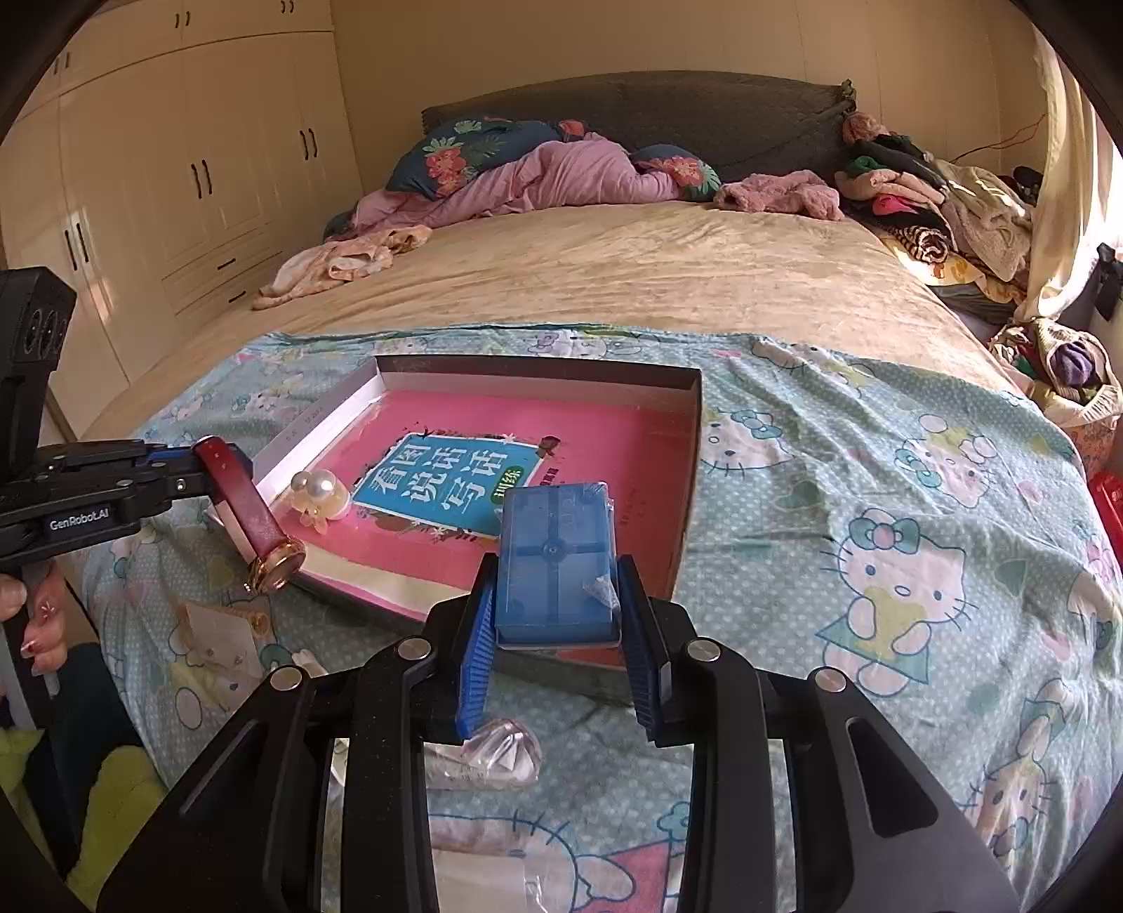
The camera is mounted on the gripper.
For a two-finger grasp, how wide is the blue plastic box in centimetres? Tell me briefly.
Around 2.9 centimeters across.

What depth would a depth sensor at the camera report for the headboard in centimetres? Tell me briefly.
It's 123.5 centimeters away.

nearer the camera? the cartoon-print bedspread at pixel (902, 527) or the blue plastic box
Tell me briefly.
The closer one is the blue plastic box.

